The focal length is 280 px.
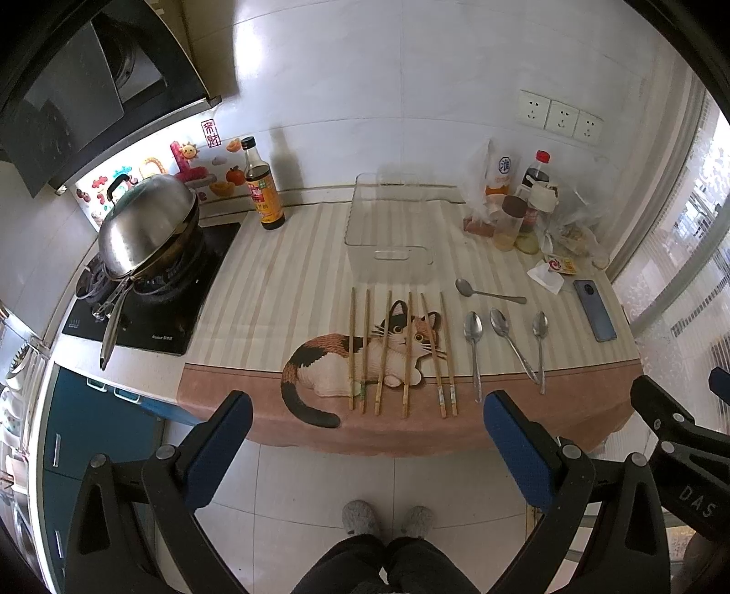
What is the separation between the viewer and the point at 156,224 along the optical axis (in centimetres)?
42.5

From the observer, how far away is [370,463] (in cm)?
102.3

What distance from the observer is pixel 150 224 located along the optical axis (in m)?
0.42

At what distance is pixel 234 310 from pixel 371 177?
451 mm

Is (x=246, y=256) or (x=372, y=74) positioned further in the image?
(x=246, y=256)

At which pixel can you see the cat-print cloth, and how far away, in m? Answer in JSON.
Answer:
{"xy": [256, 293], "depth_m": 0.540}

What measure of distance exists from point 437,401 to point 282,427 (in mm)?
255

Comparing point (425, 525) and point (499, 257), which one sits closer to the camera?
point (499, 257)

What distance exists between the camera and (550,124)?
45.0cm

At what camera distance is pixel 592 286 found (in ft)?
1.65

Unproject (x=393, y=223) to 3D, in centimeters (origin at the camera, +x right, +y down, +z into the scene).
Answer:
(5.9, -20.6, 63.7)

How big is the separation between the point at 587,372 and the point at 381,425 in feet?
1.33

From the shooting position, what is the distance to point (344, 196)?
685 millimetres

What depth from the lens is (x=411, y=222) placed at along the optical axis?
0.64 meters

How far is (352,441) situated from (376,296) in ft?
0.87

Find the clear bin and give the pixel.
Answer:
(388, 238)

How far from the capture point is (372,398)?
41.5cm

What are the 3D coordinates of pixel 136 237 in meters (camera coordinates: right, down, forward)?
(-0.466, -0.146, 0.401)

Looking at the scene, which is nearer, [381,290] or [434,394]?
[434,394]
